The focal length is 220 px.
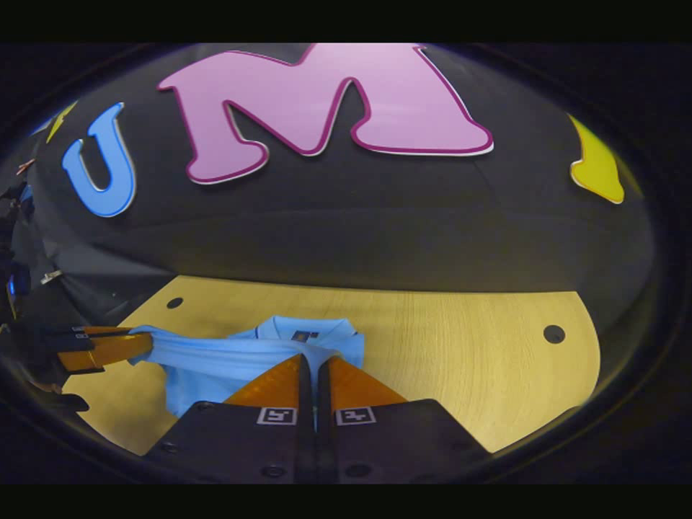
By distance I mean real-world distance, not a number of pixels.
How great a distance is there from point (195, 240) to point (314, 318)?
327 millimetres

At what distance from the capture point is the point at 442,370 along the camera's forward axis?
27.5 centimetres

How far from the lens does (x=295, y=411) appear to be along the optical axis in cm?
6.4

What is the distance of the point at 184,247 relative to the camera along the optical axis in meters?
0.42

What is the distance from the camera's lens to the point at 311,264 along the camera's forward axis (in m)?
0.42

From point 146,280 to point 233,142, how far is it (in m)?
0.70

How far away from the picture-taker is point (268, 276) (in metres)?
0.49

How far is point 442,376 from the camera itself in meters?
0.27

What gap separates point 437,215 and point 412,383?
279 millimetres

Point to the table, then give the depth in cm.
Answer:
(468, 361), 27.8 cm

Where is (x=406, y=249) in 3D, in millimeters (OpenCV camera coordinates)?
(99, -19, 348)

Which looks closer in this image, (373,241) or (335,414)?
(335,414)

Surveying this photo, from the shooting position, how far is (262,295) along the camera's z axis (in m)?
0.49

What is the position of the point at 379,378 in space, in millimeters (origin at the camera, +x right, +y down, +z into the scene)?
(59, 201, 283)

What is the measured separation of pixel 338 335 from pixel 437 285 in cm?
23.5

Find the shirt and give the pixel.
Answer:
(196,374)

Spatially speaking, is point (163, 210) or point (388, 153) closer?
point (388, 153)

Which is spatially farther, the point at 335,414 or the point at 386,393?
the point at 386,393

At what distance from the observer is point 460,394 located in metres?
0.22
